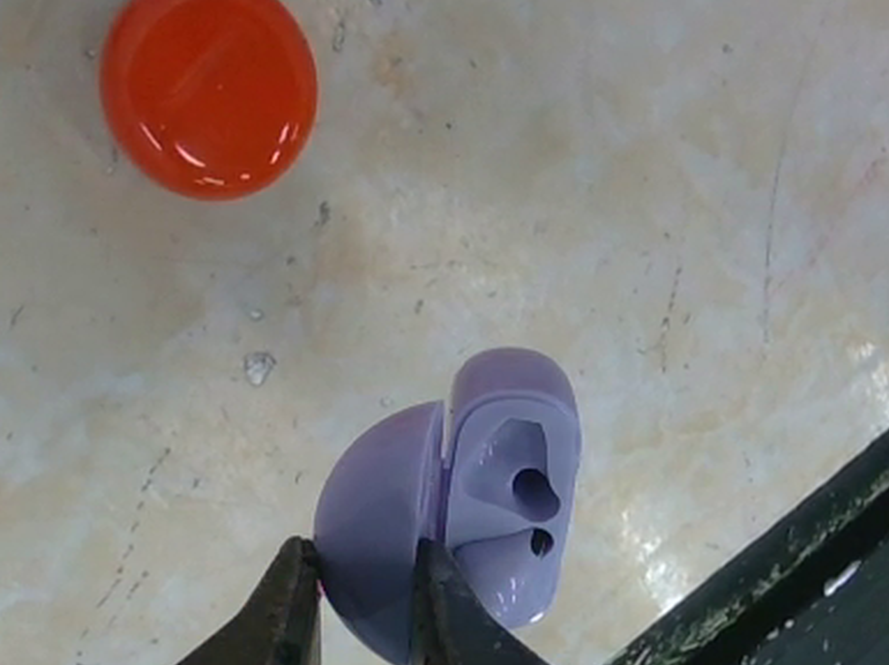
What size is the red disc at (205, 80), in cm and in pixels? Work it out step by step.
Actual span ~ 4.7 cm
Edges: (129, 4), (289, 164)
Apparent span = sqrt((289 - 129)**2 + (164 - 4)**2) = 226 px
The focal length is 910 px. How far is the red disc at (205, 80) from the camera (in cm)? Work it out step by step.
Depth = focal length * actual span / apparent span = 910 * 4.7 / 226 = 18.9 cm
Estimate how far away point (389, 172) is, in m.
0.237
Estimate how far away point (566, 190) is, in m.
0.256
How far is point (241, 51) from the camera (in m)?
0.198
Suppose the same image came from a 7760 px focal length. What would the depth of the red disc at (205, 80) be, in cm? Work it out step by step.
Depth = focal length * actual span / apparent span = 7760 * 4.7 / 226 = 161.4 cm
